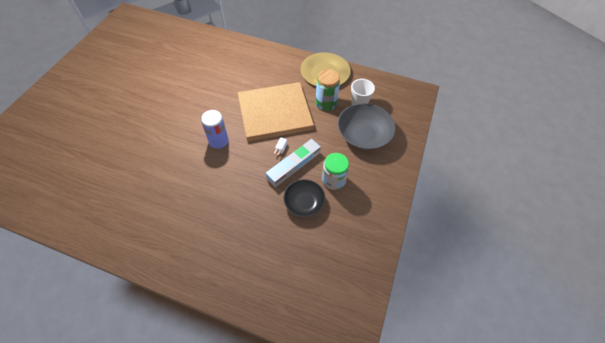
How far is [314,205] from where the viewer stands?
1.053 meters

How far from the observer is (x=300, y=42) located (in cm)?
250.8

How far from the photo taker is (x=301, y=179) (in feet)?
3.516

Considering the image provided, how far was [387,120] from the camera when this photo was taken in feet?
3.909

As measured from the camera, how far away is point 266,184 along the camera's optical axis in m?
1.094

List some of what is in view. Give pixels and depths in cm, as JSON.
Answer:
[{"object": "box", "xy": [292, 163], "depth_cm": 109.3}, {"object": "cup", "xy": [362, 89], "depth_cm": 125.2}, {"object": "plate", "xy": [324, 63], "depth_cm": 137.7}, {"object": "can", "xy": [215, 128], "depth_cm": 107.2}]

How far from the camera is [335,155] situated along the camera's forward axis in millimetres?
1031

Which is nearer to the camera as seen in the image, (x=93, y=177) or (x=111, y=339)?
(x=93, y=177)

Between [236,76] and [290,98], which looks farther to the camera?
[236,76]

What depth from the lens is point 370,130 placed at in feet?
3.954

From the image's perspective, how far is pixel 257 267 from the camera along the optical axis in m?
0.957

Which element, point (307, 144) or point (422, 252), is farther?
point (422, 252)

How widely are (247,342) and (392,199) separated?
92.3 cm

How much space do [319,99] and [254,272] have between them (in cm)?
61.3

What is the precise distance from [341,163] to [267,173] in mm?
227

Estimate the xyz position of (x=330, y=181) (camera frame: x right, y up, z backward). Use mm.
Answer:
(84, -31, -1044)

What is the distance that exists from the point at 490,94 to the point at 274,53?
1.583m

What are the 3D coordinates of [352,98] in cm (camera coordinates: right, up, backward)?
(17.6, 25.6, -122.6)
